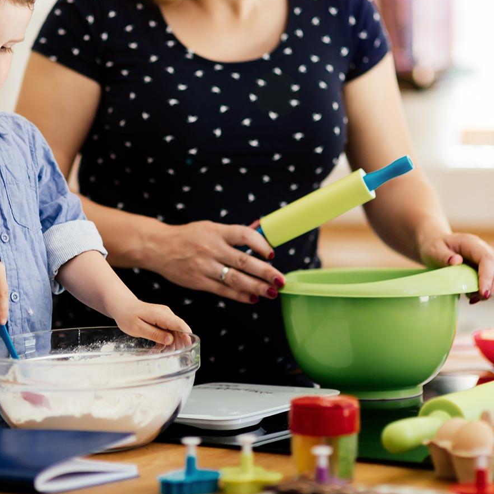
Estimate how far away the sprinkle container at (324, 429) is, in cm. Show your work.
Endpoints: (340, 394), (340, 478)
Real size ≈ 7.9 cm
Size in pixels = 478 - 394 = 84 px
Focal length ≈ 1840 px
Depth = focal length × real size / size in pixels = 1840 × 7.9 / 84 = 173.0 cm
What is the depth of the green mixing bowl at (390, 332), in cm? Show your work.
Endpoints: (280, 292), (473, 292)
Real size ≈ 22.1 cm
Size in pixels = 473 - 280 = 193 px
Depth = focal length × real size / size in pixels = 1840 × 22.1 / 193 = 210.7 cm
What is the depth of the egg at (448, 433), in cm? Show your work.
Endpoints: (456, 417), (440, 446)
Real size ≈ 3.2 cm
Size in pixels = √((456 - 440)² + (446 - 417)²) = 33 px
Depth = focal length × real size / size in pixels = 1840 × 3.2 / 33 = 178.4 cm
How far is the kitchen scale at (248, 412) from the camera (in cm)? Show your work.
Endpoints: (159, 441), (338, 392)
Real size ≈ 20.1 cm
Size in pixels = √((338 - 159)² + (441 - 392)²) = 186 px
Depth = focal length × real size / size in pixels = 1840 × 20.1 / 186 = 198.8 cm
